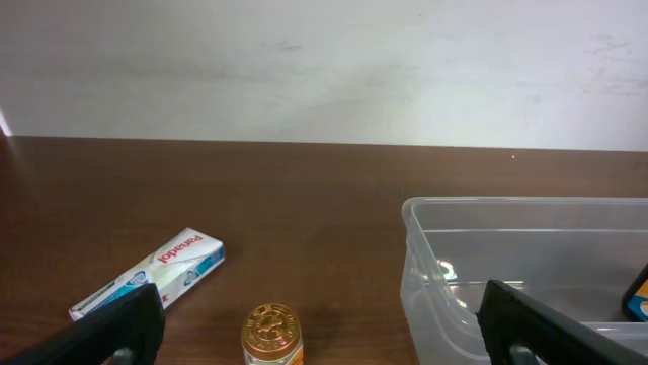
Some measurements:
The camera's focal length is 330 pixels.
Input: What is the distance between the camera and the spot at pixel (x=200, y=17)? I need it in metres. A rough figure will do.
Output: 0.54 metres
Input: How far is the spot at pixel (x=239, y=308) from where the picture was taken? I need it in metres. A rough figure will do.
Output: 0.30 metres
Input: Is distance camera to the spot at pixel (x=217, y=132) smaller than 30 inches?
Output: yes
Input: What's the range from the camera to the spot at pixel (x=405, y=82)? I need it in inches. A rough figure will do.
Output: 24 inches
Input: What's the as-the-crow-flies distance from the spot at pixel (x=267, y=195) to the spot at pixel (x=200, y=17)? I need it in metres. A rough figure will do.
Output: 0.32 metres
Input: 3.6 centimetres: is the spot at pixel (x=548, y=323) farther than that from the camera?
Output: yes
